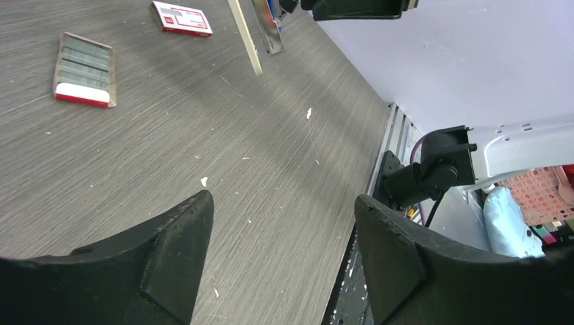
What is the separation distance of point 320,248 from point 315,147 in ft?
0.507

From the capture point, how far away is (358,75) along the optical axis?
672 mm

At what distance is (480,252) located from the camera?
0.073 m

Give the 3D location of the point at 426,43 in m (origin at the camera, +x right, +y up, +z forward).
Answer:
(0.305, 0.263, 0.632)

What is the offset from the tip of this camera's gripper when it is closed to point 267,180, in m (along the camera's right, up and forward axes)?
(-0.021, -0.001, 0.200)

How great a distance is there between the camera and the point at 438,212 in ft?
1.984

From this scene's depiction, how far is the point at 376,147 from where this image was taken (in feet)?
1.862

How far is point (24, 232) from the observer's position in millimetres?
193

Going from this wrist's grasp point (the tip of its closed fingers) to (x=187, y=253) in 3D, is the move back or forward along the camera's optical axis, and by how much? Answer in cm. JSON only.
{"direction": "back", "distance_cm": 4.0}

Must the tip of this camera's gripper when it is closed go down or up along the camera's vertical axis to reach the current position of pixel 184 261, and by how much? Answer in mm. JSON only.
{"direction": "down", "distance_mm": 18}

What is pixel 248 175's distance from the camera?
33.6 centimetres

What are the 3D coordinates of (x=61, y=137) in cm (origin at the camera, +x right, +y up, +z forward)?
(-18.0, 2.1, 23.1)

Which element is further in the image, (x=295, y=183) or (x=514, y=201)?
(x=514, y=201)

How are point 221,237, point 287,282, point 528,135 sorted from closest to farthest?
1. point 221,237
2. point 287,282
3. point 528,135

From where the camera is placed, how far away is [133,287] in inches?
2.83

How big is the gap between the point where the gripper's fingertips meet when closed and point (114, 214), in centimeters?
15.9

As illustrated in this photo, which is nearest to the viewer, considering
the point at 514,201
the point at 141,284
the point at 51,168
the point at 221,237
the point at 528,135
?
the point at 141,284

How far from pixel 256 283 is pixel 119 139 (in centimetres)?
18.4

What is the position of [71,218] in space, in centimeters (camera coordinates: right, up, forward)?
(-15.8, -4.0, 21.2)

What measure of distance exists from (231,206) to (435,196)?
0.308 metres

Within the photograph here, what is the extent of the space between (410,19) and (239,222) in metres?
0.577

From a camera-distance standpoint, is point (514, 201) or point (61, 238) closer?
point (61, 238)

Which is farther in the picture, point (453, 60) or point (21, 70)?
point (453, 60)

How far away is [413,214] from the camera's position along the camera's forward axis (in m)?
0.530

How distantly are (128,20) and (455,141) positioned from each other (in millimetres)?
444

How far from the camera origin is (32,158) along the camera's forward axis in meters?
0.214

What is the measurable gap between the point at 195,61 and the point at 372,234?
1.075 feet
